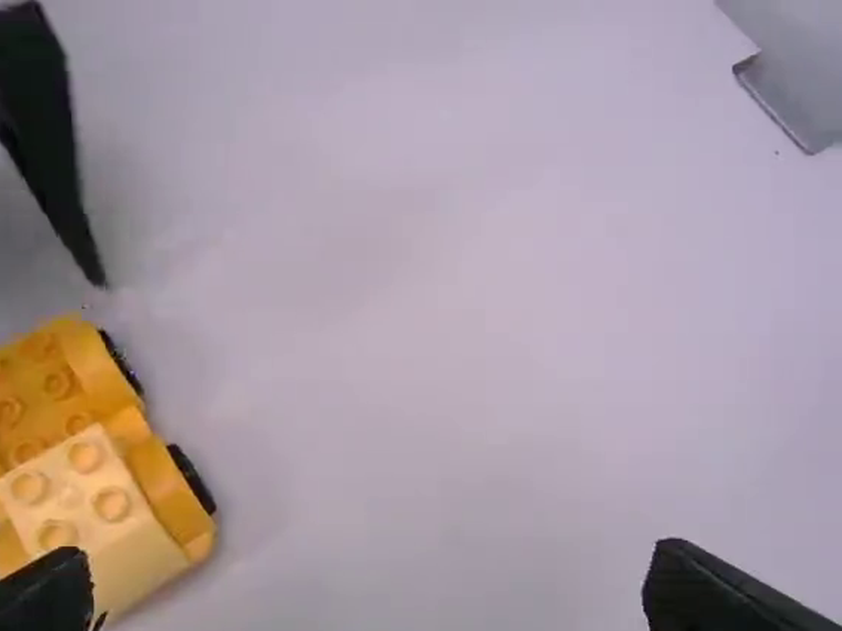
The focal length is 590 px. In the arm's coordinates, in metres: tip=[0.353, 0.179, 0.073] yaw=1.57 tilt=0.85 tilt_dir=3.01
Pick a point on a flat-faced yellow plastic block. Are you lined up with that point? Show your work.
Flat-faced yellow plastic block: at (48, 385)
Spot straight below the gripper: (328, 588)
Offset right in the picture ≈ -0.094 m
Offset up in the picture ≈ 0.061 m
Picture right, in the arm's axes = (cos(yaw), sin(yaw)) = (cos(1.57), sin(1.57)) = (0.001, 1.000)
Picture up, in the arm's axes = (-sin(yaw), cos(yaw)) = (-1.000, 0.001)
Move = offset right × picture right + offset up × picture up = -0.094 × (0.001, 1.000) + 0.061 × (-1.000, 0.001) = (-0.061, -0.094) m
Target = tip + move = (0.353, 0.179) + (-0.061, -0.094) = (0.292, 0.085) m
Length of the move = √((-0.061)² + (-0.094)²) = 0.112 m
Lined up (within 0.02 m)? 0.112 ≥ 0.02, so no
